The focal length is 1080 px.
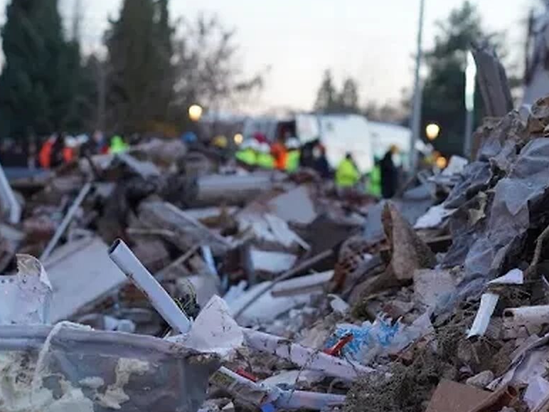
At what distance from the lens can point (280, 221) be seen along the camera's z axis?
11.3m

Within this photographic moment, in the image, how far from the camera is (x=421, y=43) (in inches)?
852

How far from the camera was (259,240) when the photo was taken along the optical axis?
409 inches

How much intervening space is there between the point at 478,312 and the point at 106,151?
15114mm

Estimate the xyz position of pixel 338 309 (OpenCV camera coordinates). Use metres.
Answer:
(0.39, 0.64, 6.66)

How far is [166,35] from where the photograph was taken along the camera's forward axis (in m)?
43.1

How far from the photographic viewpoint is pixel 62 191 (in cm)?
1336

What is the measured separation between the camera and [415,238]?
6.66m

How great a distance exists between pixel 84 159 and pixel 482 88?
6498 mm

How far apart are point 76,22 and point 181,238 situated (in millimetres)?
42550

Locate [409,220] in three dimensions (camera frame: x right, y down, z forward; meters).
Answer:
(1.11, 0.12, 8.89)

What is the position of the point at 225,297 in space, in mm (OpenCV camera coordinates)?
(-410, 755, 8976)

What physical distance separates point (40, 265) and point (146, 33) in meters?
36.4

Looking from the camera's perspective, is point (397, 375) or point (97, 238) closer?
point (397, 375)

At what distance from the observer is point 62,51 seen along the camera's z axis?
1623 inches

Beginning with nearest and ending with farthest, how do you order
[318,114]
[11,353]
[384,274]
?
[11,353], [384,274], [318,114]

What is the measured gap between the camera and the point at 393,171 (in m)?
19.6

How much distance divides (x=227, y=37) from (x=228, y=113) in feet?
16.4

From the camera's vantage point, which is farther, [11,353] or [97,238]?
[97,238]

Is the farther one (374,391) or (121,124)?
(121,124)

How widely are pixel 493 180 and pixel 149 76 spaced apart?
33862 mm

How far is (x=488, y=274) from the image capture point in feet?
17.7

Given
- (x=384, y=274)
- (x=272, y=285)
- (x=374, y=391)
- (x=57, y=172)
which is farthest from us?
(x=57, y=172)
